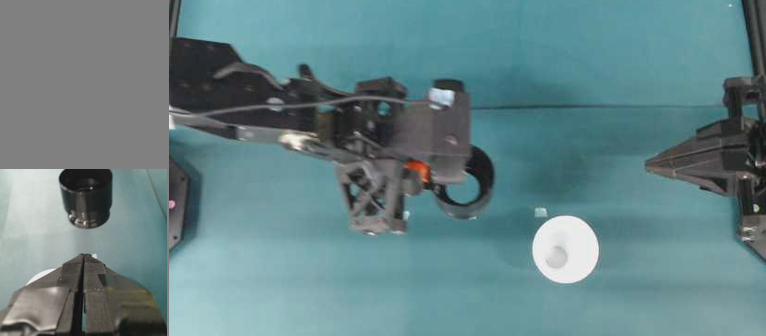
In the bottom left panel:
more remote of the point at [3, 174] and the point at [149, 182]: the point at [3, 174]
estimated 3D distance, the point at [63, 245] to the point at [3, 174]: 13.2 inches
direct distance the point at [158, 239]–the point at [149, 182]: 7.0 inches
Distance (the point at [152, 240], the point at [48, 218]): 8.9 inches
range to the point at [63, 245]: 18.0 inches
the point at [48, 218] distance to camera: 20.2 inches
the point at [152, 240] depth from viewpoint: 17.0 inches
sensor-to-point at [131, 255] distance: 16.5 inches
